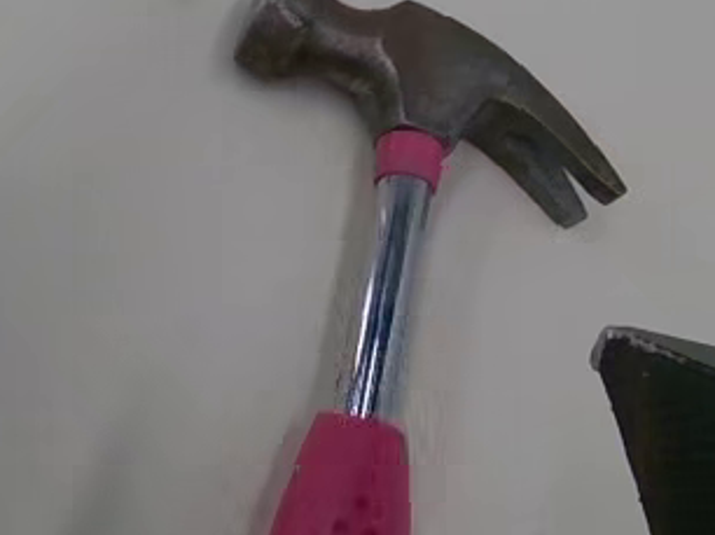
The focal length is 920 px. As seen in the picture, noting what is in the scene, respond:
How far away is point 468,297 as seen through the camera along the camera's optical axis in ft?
0.558

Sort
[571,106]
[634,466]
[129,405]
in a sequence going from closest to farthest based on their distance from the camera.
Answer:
[634,466]
[129,405]
[571,106]

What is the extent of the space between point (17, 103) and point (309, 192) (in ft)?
0.178

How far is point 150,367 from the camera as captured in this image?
0.145 meters

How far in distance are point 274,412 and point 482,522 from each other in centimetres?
3.8

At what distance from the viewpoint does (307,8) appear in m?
0.169

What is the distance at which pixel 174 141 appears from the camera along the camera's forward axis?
0.530 ft

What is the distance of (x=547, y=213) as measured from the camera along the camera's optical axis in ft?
0.599

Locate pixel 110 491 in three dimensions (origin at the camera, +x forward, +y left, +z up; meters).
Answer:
(0.136, 0.038, -0.035)

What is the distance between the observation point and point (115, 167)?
6.13 inches

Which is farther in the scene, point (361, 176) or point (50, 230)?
point (361, 176)

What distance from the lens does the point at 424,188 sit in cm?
17.1

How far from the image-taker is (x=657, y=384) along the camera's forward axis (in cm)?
9.4

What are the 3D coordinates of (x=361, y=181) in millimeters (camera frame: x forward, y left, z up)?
(172, 0, 16)

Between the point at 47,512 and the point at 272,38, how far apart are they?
0.306 feet

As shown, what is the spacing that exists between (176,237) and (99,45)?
0.039m

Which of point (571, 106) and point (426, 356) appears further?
point (571, 106)

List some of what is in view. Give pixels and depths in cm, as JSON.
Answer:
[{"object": "pink-handled hammer", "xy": [375, 421], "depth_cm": 14.9}]
